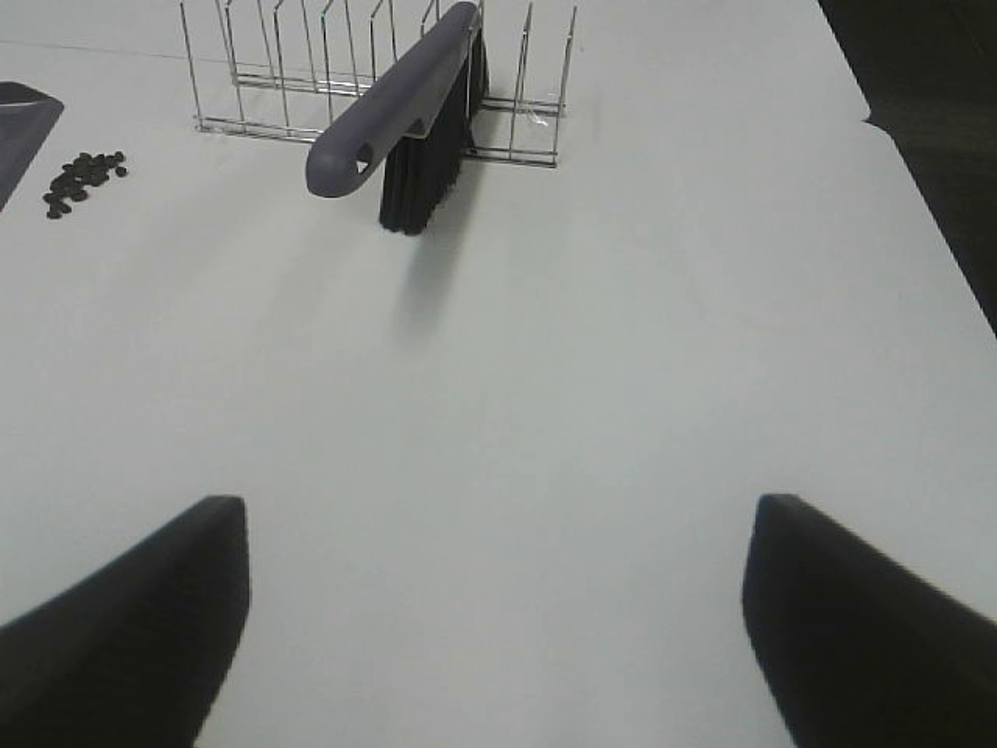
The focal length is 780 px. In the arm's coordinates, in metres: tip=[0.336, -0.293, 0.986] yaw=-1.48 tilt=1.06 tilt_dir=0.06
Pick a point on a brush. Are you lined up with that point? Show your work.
Brush: pixel (396, 109)
Spot straight below the gripper: below the image
Offset right in the image ≈ -0.045 m
Offset up in the image ≈ 0.341 m
Image right, in the arm's axes = (cos(yaw), sin(yaw)) = (cos(-1.48), sin(-1.48)) = (0.091, -0.996)
Image up, in the arm's axes = (-sin(yaw), cos(yaw)) = (0.996, 0.091)
Move = offset right * image right + offset up * image up = -0.045 * (0.091, -0.996) + 0.341 * (0.996, 0.091) = (0.336, 0.076) m
New position = tip + move = (0.336, -0.293) + (0.336, 0.076) = (0.672, -0.217) m
Distance to move = sqrt(0.336^2 + 0.076^2) = 0.344 m
Lined up (within 0.02 m)? 0.344 >= 0.02, so no
